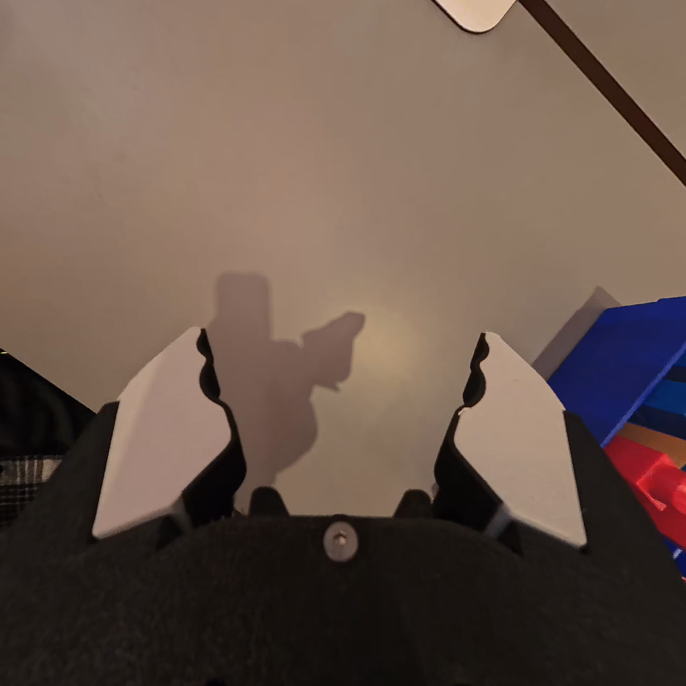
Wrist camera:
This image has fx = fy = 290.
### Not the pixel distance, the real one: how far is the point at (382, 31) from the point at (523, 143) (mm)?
Approximately 177mm.

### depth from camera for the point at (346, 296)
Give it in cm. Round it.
Roughly 30cm from the viewpoint.

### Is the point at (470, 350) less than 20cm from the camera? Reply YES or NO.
NO.

